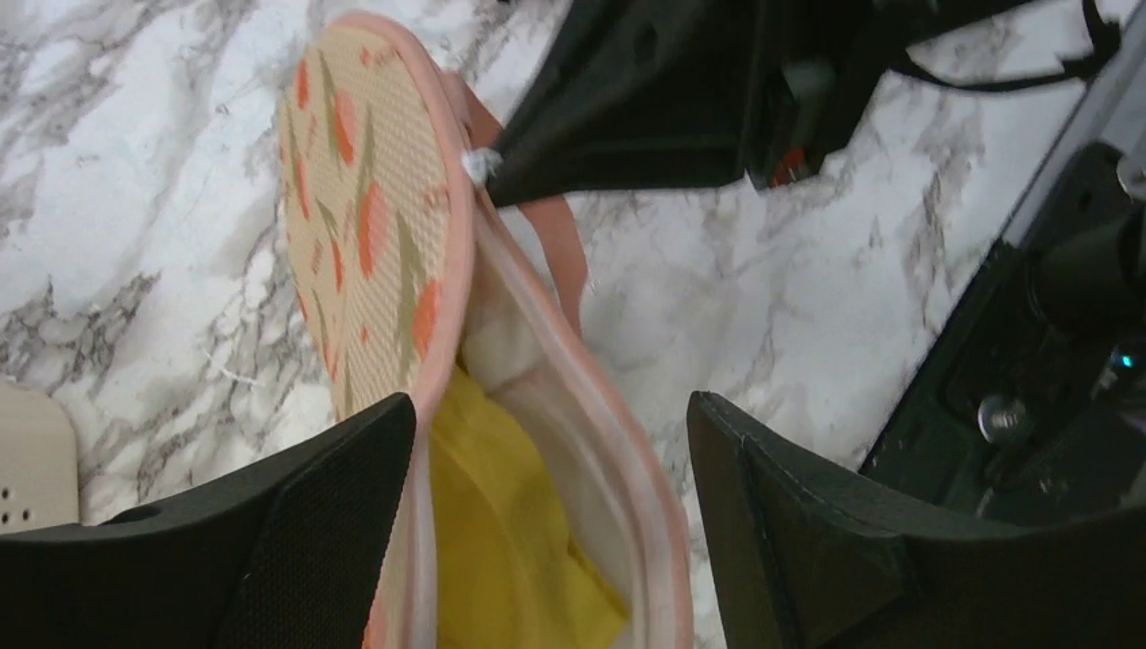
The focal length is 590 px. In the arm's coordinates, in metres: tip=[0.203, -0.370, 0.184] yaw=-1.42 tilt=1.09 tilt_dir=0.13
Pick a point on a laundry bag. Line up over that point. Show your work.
Laundry bag: pixel (439, 325)
Where the gripper would land: (548, 419)
Gap right in the picture ≈ -0.030 m
Gap up in the picture ≈ 0.023 m
Picture right, in the arm's axes = (cos(yaw), sin(yaw)) = (cos(-1.42), sin(-1.42)) = (0.150, -0.989)
Picture up, in the arm's axes = (-sin(yaw), cos(yaw)) = (0.989, 0.150)
Move = gap right × picture right + gap up × picture up = -0.030 × (0.150, -0.989) + 0.023 × (0.989, 0.150) = (0.018, 0.033) m
New position = tip + move = (0.203, -0.370) + (0.018, 0.033) = (0.221, -0.337) m
Length of the move = √(0.018² + 0.033²) = 0.038 m
Already lined up (within 0.02 m)? 0.038 ≥ 0.02, so no
